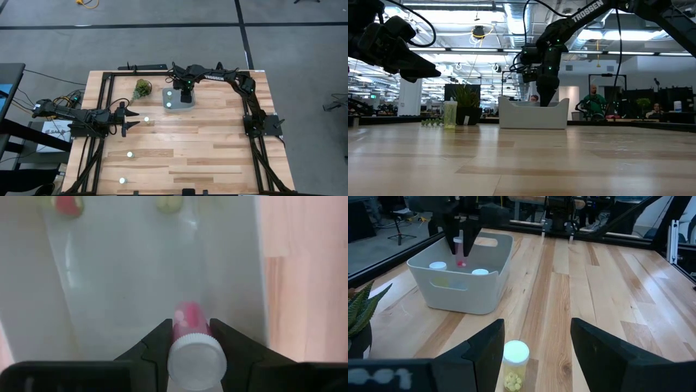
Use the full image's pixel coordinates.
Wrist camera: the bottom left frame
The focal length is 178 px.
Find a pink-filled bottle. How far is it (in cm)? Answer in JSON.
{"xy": [195, 355], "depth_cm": 7.1}
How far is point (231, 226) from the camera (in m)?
0.137
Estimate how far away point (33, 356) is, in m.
0.105
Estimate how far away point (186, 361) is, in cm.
7.1
